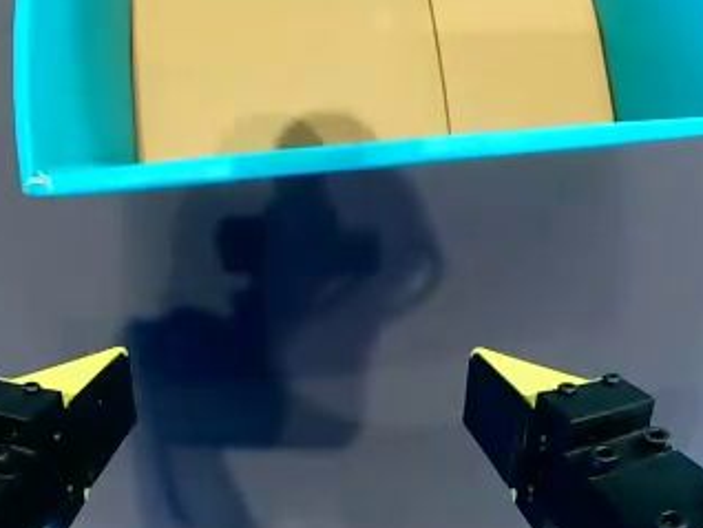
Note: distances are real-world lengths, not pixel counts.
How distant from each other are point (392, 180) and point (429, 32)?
0.108 metres

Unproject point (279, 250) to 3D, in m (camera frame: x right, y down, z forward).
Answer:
(-0.048, -0.009, 0.311)

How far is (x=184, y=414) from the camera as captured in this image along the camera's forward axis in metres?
0.328

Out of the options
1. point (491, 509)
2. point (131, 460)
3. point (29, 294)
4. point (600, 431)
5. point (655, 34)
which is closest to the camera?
point (600, 431)

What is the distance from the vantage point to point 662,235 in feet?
1.133

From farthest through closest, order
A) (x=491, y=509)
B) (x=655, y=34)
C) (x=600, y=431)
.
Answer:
(x=491, y=509), (x=655, y=34), (x=600, y=431)

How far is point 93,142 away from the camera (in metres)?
0.213

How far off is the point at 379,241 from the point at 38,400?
26.0 centimetres

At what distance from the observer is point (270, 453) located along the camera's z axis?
0.341 meters

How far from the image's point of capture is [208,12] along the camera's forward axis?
0.272m

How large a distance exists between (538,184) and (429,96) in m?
0.104

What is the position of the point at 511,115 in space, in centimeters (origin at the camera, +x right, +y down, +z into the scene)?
(11.7, -10.1, 31.0)

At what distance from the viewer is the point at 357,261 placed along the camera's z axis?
31.8 cm

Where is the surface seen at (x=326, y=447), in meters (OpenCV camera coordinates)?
(-0.017, 0.143, 0.344)

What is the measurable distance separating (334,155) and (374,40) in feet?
0.548

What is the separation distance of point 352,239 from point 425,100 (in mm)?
107

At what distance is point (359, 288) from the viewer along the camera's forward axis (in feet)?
1.054

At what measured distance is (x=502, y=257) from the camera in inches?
12.95

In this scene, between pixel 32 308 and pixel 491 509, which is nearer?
pixel 32 308

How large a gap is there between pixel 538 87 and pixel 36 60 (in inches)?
12.53

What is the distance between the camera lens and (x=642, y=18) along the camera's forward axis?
25.0 centimetres

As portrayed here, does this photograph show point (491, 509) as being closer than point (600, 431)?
No
